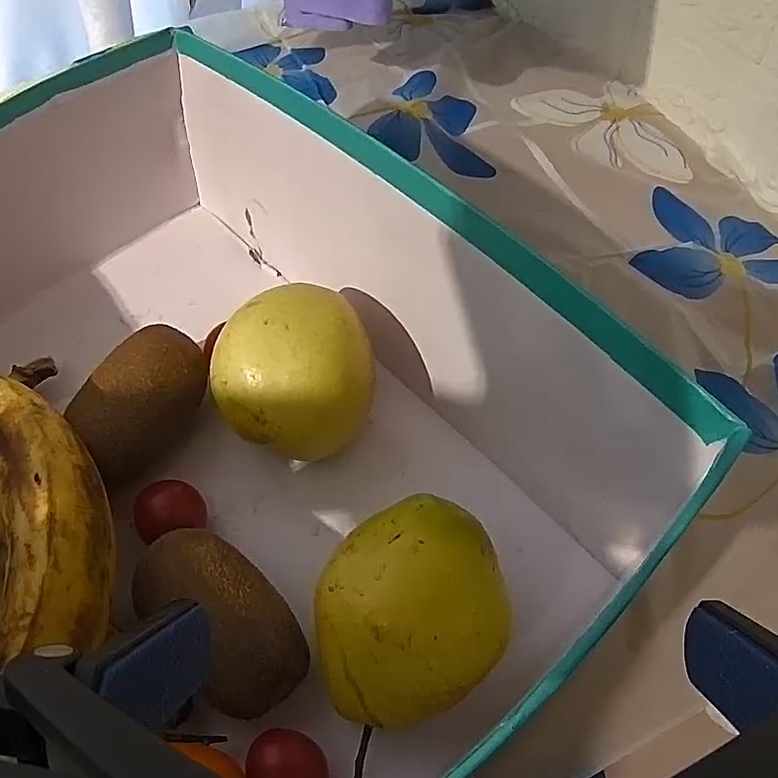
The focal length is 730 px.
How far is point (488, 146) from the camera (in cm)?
40.6
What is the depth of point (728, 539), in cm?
28.2
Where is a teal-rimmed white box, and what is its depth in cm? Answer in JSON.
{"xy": [152, 182], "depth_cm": 32.6}
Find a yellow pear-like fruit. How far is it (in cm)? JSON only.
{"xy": [412, 613], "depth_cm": 20.0}
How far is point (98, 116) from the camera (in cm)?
27.6
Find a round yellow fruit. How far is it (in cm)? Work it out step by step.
Position in the image: (292, 371)
Edges: (263, 444), (330, 290)
Size in the image = sqrt((330 - 263)**2 + (444 - 290)**2) = 168 px
Actual size ~ 6.0 cm
Depth = focal length * actual size / size in the image = 730 * 6.0 / 168 = 26.1 cm
